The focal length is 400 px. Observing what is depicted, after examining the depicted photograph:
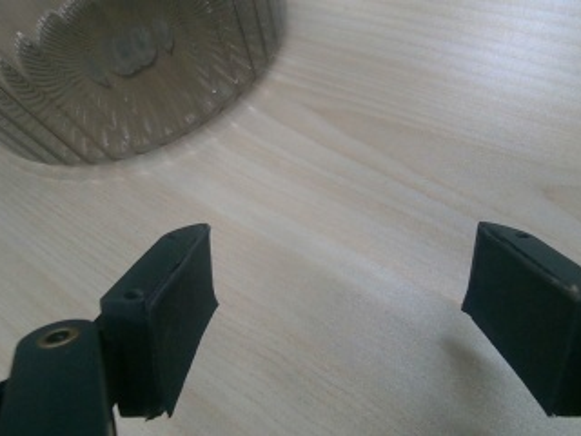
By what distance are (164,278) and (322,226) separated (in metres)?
0.081

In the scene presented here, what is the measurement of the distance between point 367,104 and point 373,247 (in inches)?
2.66

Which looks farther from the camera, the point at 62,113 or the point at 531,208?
the point at 62,113

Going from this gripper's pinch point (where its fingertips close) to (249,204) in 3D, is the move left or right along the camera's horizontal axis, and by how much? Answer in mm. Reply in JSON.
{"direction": "left", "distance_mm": 29}

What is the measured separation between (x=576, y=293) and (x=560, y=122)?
111mm

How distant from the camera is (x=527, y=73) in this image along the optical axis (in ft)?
0.524

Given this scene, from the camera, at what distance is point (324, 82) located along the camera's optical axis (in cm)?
18.0

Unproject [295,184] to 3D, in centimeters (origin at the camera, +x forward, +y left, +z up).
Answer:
(15.6, -0.2, 1.3)

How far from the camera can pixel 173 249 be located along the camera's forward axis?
0.275 ft

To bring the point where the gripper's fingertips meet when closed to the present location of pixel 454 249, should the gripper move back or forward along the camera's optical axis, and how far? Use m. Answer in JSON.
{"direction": "forward", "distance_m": 0.018}

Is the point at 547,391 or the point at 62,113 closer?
the point at 547,391

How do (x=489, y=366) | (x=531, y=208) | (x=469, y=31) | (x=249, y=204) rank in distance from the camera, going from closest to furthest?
(x=489, y=366) < (x=531, y=208) < (x=249, y=204) < (x=469, y=31)

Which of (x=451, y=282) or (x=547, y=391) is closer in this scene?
(x=547, y=391)

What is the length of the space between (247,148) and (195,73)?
0.121 feet

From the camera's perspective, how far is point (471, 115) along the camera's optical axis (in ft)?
0.509

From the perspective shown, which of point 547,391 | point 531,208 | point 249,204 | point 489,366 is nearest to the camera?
point 547,391

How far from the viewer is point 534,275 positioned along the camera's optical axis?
7.1 cm

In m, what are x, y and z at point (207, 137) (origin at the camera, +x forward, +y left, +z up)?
(0.177, 0.037, 0.036)

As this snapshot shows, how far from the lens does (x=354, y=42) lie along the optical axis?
0.189m

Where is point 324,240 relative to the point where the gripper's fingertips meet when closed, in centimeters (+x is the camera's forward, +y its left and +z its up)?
(2.9, 0.1, -0.1)

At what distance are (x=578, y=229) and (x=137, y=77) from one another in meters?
0.166

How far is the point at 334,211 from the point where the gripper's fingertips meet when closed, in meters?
0.035

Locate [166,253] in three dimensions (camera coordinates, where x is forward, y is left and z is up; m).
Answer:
(0.082, 0.025, -0.007)

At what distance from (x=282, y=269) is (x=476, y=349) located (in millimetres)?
66

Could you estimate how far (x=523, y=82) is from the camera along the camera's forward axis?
0.158 metres

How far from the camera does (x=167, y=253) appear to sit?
0.082m

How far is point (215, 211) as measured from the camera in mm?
157
